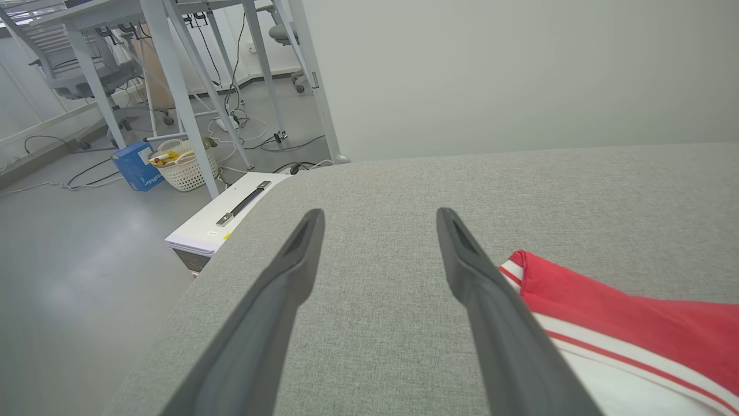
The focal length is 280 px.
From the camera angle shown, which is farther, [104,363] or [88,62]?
[88,62]

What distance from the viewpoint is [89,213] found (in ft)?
4.663

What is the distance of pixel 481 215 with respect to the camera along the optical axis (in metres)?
0.302

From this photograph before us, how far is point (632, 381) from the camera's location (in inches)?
6.04

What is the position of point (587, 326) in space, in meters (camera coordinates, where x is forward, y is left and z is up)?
(0.174, -0.139, -0.082)

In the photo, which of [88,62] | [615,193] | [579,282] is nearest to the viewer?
[579,282]

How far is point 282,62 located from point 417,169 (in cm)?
295.2

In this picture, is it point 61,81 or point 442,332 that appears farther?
point 61,81

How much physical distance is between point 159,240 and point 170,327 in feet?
3.451

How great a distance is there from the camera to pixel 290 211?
0.390m

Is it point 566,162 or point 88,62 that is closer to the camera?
point 566,162

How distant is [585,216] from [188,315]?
0.410 meters

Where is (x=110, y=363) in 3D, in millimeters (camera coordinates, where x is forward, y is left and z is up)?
(731, 712, -458)

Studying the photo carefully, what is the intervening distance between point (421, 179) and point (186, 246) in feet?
2.090

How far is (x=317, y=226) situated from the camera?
9.4 centimetres

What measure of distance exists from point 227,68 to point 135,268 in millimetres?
1770

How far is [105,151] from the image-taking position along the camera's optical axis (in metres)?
2.126

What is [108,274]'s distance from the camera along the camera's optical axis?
1.015 meters

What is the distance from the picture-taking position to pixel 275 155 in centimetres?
149.2

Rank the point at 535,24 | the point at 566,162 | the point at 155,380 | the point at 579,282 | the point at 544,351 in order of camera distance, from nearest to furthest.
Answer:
the point at 544,351, the point at 579,282, the point at 155,380, the point at 566,162, the point at 535,24

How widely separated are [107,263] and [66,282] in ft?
0.546

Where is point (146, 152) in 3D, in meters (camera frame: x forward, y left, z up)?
(1.375, 1.114, 0.221)

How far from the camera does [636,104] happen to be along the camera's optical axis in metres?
0.524
